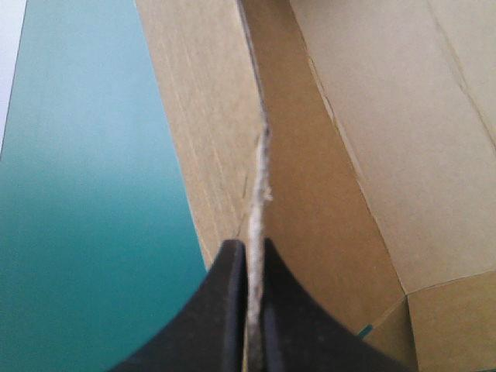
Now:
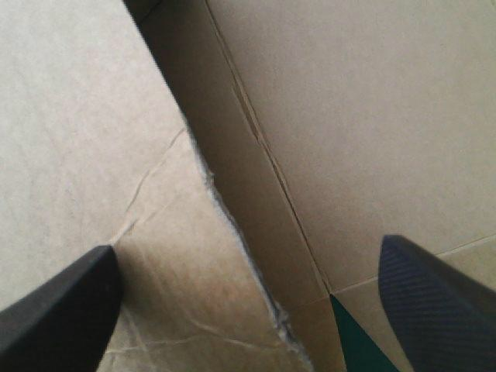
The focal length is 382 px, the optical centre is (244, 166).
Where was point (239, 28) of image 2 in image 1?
out of view
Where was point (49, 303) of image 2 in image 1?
on the gripper
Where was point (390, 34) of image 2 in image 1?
out of view
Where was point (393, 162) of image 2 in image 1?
out of view
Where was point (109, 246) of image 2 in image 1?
on the gripper
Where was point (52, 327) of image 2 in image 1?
on the gripper
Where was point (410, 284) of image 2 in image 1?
on the gripper
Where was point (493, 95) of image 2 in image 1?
out of view
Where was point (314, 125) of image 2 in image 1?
out of view
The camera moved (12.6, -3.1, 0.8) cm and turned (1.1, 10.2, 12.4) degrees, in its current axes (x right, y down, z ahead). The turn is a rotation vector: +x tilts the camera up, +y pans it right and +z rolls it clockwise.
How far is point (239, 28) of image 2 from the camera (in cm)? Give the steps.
Match in image 1: out of view, so can't triangulate
Depth by eye ≈ 28.9 cm
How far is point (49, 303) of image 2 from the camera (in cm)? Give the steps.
Match in image 1: it moves with the camera, so can't triangulate
Depth by eye ≈ 8.4 cm
